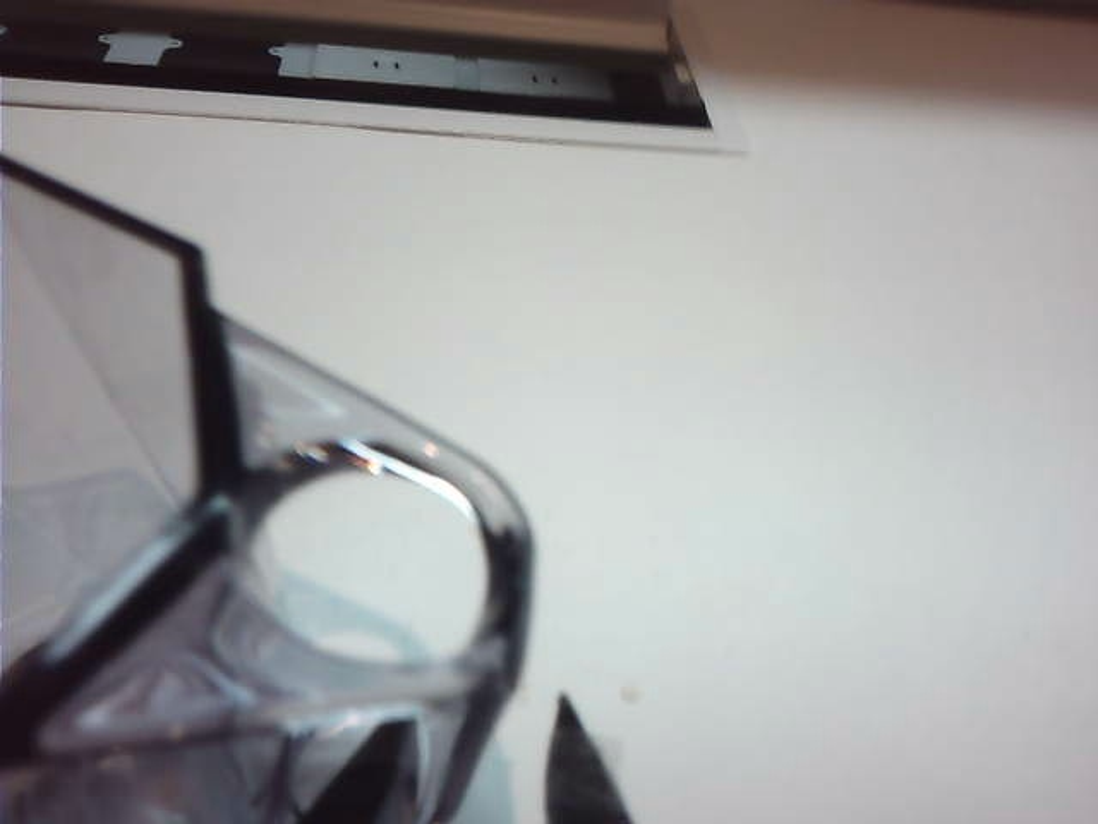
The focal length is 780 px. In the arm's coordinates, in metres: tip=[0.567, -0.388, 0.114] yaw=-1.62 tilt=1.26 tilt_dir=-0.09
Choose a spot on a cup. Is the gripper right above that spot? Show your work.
Cup: pixel (258, 670)
Going straight down, the gripper lands: below the picture
Offset right in the picture ≈ -0.046 m
Offset up in the picture ≈ 0.036 m
Picture right, in the arm's axes = (cos(yaw), sin(yaw)) = (cos(-1.62), sin(-1.62)) = (-0.049, -0.999)
Picture up, in the arm's axes = (-sin(yaw), cos(yaw)) = (0.999, -0.049)
Move = offset right · picture right + offset up · picture up = -0.046 · (-0.049, -0.999) + 0.036 · (0.999, -0.049) = (0.038, 0.044) m
New position = tip + move = (0.567, -0.388) + (0.038, 0.044) = (0.605, -0.344) m
Length of the move = √(0.038² + 0.044²) = 0.058 m
Lined up (within 0.02 m)? 0.058 ≥ 0.02, so no
